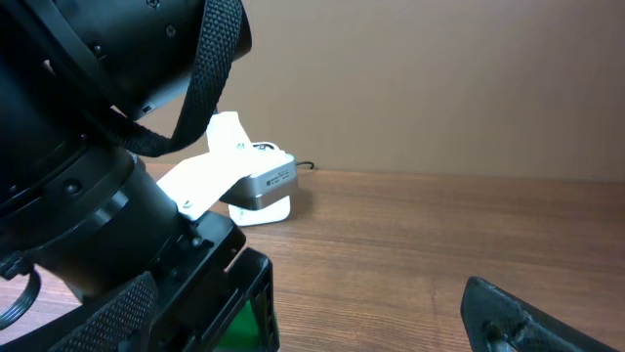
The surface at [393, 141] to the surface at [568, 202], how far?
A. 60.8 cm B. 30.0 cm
B
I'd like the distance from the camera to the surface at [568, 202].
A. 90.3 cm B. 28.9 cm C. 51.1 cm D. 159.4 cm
C
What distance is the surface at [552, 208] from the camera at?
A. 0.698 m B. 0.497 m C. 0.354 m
B
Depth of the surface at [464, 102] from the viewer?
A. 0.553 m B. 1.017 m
A
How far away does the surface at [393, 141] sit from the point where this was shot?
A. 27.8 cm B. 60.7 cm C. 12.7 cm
B
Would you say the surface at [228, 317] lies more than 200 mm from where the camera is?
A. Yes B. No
B
